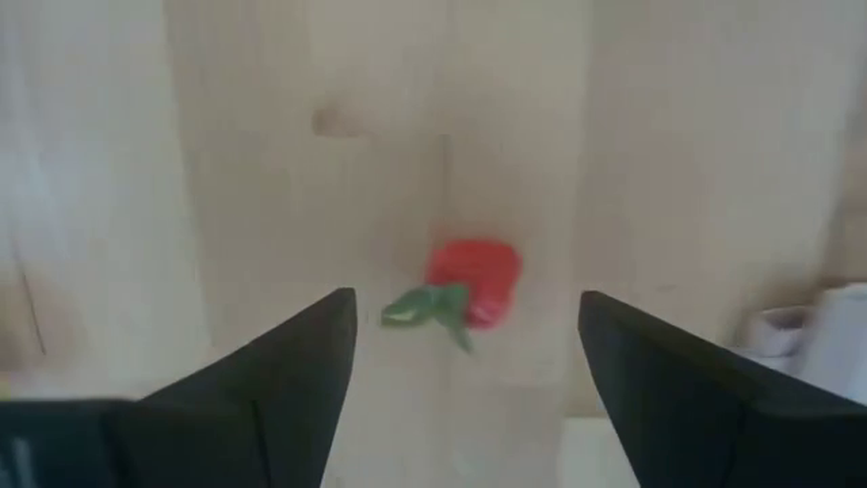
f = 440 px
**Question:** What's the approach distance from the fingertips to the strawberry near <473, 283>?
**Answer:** ~5.1 centimetres.

